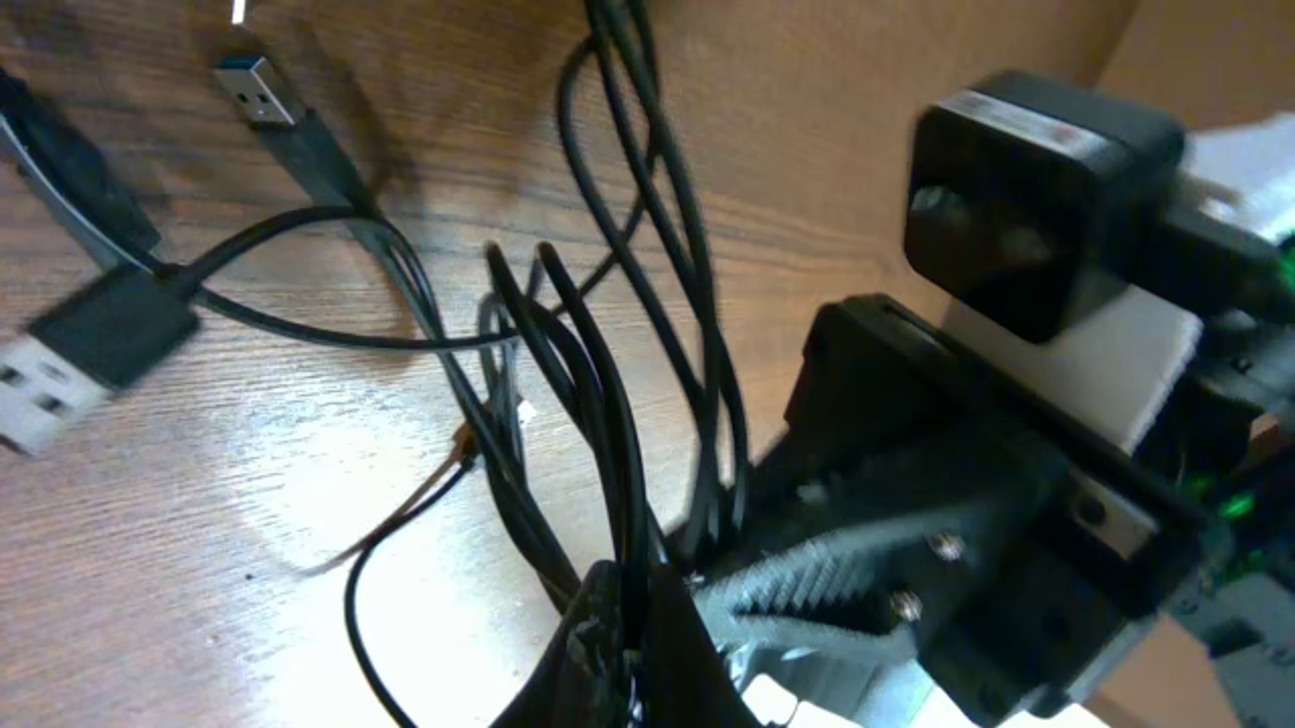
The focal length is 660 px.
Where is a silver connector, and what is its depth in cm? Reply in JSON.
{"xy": [249, 77], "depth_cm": 13.1}
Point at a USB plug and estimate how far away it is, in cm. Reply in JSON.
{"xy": [114, 330], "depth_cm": 13.4}
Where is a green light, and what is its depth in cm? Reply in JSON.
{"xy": [1243, 504], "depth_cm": 18.6}
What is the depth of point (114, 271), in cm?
13.1
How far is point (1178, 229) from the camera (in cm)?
11.5
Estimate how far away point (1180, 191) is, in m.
0.117
